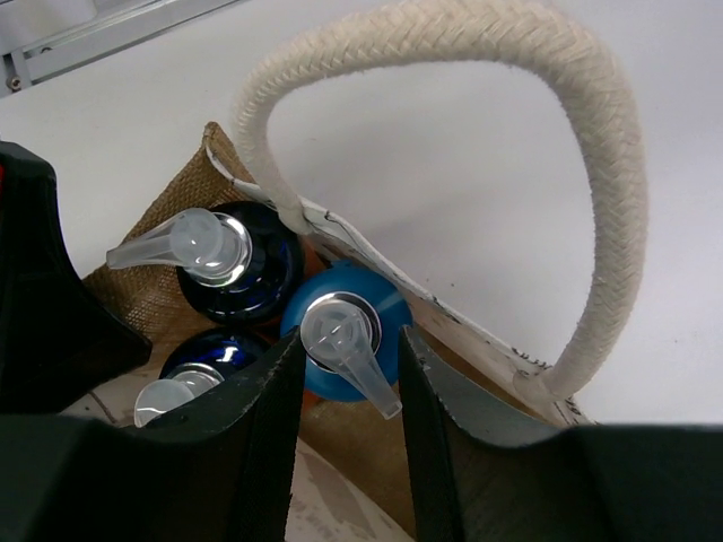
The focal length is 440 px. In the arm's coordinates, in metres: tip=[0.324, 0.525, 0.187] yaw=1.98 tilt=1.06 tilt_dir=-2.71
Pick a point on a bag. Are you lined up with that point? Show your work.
Bag: at (523, 34)
Going straight down, the gripper lands at: (350, 334)
Offset right in the image ~ 0.029 m
Offset up in the image ~ 0.037 m
Image right, in the arm's axes = (cos(yaw), sin(yaw)) = (cos(1.98), sin(1.98)) = (-0.398, 0.917)
Image up, in the arm's axes = (-sin(yaw), cos(yaw)) = (-0.917, -0.398)
Move = offset right * image right + offset up * image up = 0.029 * (-0.398, 0.917) + 0.037 * (-0.917, -0.398) = (-0.045, 0.012) m
Goal = tip + move = (0.324, 0.525) + (-0.045, 0.012) = (0.279, 0.537) m
Length of the move = sqrt((-0.045)**2 + 0.012**2) = 0.047 m
Lined up (within 0.02 m)? 0.047 >= 0.02, so no
